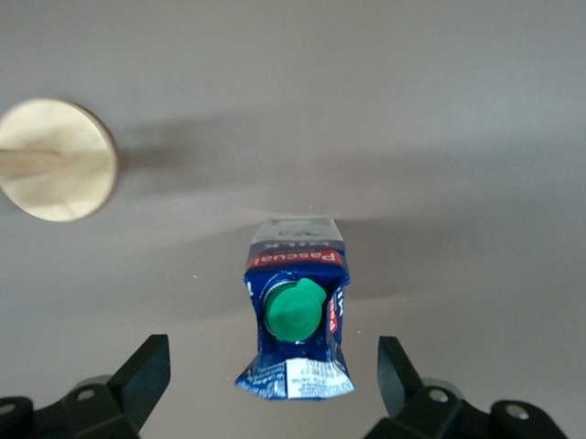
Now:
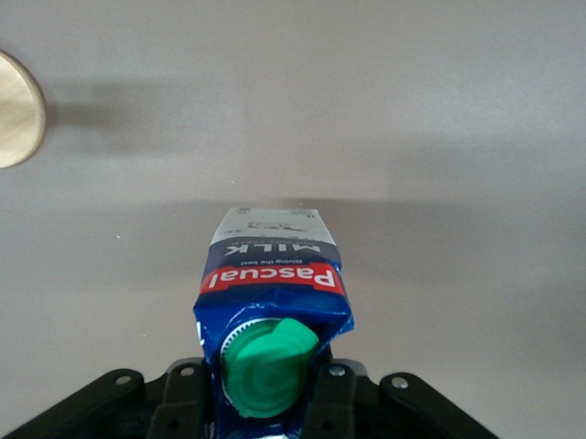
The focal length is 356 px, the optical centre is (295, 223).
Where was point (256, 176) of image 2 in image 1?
[333, 198]
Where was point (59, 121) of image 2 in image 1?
[131, 165]
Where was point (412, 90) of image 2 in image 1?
[485, 92]
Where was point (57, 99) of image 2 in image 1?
[128, 144]
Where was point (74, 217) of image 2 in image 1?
[150, 260]
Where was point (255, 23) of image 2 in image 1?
[321, 45]
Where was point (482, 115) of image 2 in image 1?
[562, 109]
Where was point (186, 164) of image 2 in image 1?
[260, 194]
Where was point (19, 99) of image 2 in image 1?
[93, 148]
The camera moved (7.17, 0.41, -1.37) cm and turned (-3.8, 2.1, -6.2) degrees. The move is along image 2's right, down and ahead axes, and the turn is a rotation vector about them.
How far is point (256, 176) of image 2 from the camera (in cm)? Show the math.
In image 1: (333, 198)
Lens distortion: small
Corrected for the turn = (333, 198) rotated by (3.8, -2.1, 6.2) degrees = (324, 178)
Shift in x = 324 - 256 = 68 px
Pixels from centre = 324 - 295 = 29 px
Depth = (focal length · move right - pixels from centre · move ahead) / shift = (356 · 7.17 - 29 · (-1.37)) / 68 = (2552.52 - (-39.73)) / 68 = 2592.25 / 68 = 38.1 cm
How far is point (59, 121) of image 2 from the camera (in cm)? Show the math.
In image 1: (131, 165)
Lens distortion: small
Corrected for the turn = (131, 165) rotated by (3.8, -2.1, 6.2) degrees = (121, 120)
Shift in x = 121 - 59 = 62 px
Pixels from centre = 121 - 295 = -174 px
Depth = (focal length · move right - pixels from centre · move ahead) / shift = (356 · 7.17 - (-174) · (-1.37)) / 62 = (2552.52 - 238.38) / 62 = 2314.14 / 62 = 37.3 cm
